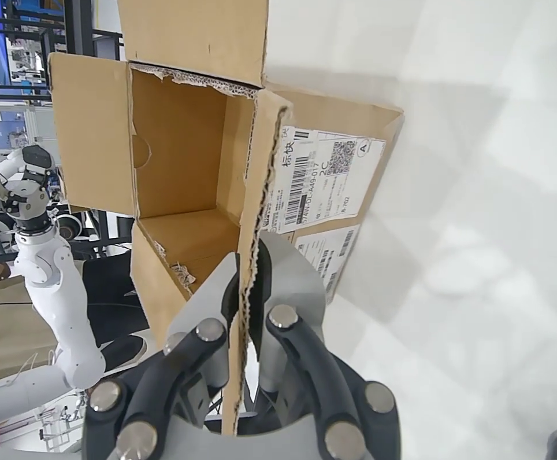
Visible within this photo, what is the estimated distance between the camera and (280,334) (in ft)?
0.254

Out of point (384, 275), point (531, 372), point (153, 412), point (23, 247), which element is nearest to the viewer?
point (153, 412)

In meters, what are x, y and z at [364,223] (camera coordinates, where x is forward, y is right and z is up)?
(0.313, 0.094, 0.006)

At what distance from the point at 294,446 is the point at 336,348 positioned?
1.118ft

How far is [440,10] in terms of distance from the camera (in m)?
0.223

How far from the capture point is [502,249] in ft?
0.728

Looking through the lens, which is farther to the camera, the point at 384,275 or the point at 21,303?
the point at 21,303

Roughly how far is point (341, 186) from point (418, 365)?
20.1cm

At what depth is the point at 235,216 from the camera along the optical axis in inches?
18.40

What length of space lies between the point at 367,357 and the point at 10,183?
634 mm

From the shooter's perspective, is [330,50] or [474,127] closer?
[474,127]

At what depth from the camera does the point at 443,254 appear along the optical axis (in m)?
0.256

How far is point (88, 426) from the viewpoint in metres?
0.060

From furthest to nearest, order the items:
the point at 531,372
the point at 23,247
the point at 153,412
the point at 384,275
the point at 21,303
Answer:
the point at 21,303, the point at 23,247, the point at 384,275, the point at 531,372, the point at 153,412

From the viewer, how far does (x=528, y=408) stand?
0.220 meters

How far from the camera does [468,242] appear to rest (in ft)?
0.784

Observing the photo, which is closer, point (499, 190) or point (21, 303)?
point (499, 190)

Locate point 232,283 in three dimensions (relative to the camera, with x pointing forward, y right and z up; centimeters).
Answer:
(10.2, -1.7, -2.0)

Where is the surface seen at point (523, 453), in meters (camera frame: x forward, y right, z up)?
(0.225, 0.208, -0.188)

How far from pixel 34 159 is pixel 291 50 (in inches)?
19.76

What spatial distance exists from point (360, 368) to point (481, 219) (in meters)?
0.223

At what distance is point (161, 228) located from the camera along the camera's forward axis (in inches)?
15.98

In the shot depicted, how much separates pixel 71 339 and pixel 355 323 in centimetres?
62.8
